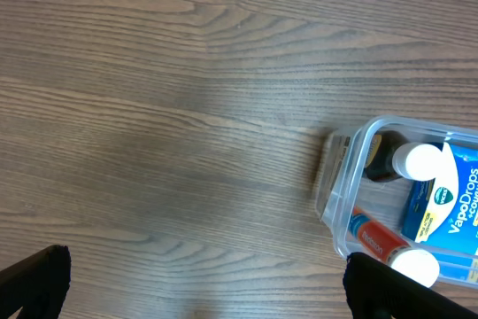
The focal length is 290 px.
Question: Do I correct left or right to get aligned with the container located at (x=345, y=190)? Reply in plain English.
Answer: My answer: right.

Question: Question for the scene: gripper goes 300 mm ahead in its facing direction — is the container located at (x=345, y=190) still beyond it? Yes or no?
Answer: no

